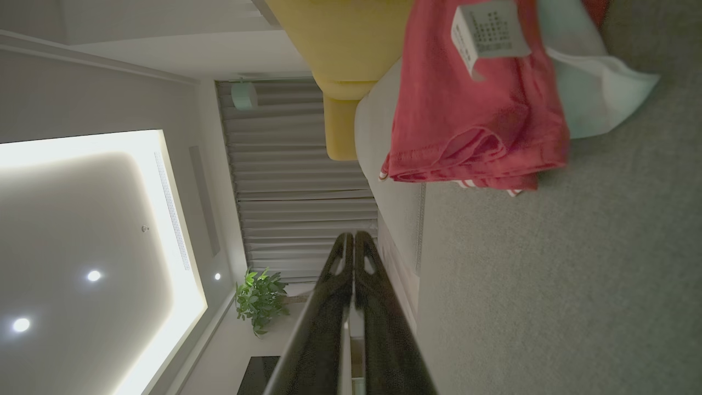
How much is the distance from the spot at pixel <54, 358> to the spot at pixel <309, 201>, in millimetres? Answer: 2874 millimetres
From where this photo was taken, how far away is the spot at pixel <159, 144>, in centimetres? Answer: 275.6 centimetres
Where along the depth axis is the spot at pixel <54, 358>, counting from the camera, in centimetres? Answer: 178.6 centimetres
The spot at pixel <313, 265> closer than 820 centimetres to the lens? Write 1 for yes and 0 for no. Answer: 1
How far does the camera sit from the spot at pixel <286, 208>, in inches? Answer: 154.7 inches
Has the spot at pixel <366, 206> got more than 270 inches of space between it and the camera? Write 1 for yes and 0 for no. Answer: 0
